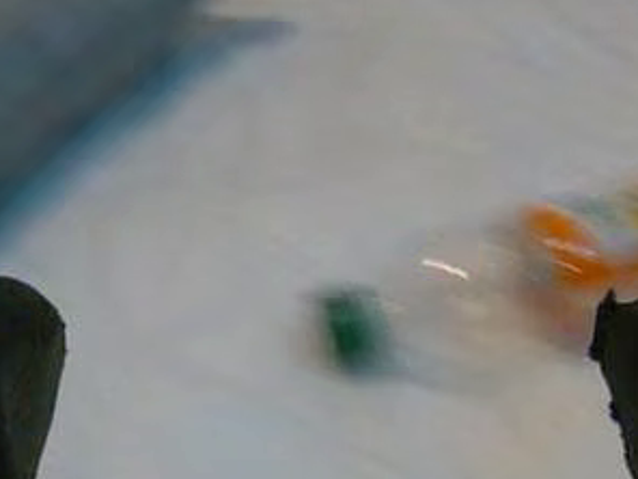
Q: What's the depth of the bottle at (598, 247) in this frame? I need it in millimeters. Format: JSON
A: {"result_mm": 323}
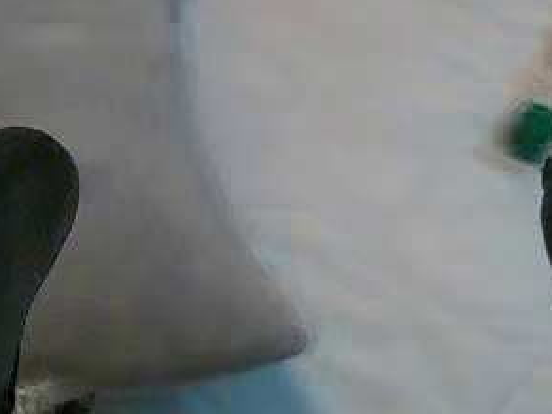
Q: What's the depth of pixel (133, 155) in this frame? I need it in millimeters. Format: JSON
A: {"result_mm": 310}
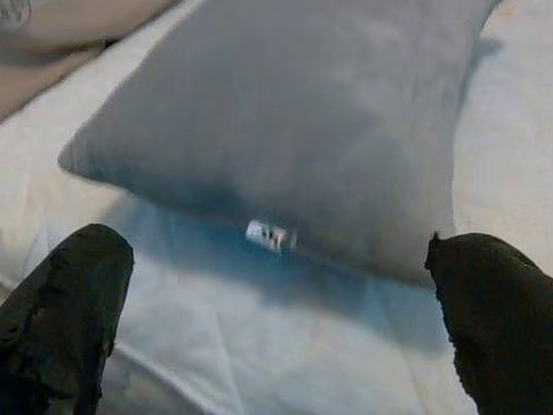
Q: What's the depth of the small tag at (272, 237) in this frame? I need it in millimeters. Format: JSON
A: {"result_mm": 260}
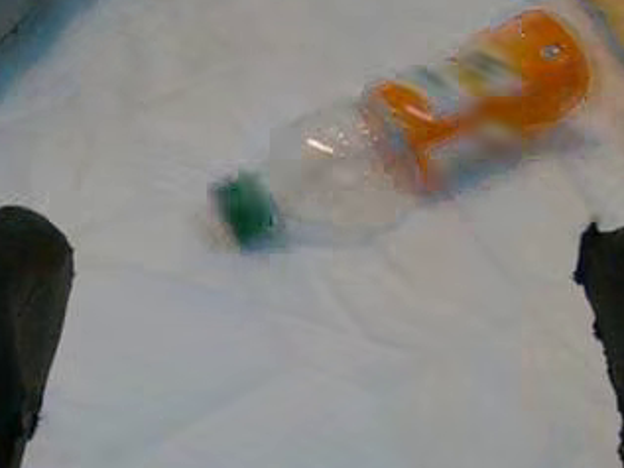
Q: What's the depth of the green cap at (247, 209) in this frame? I need it in millimeters. Format: JSON
A: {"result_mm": 351}
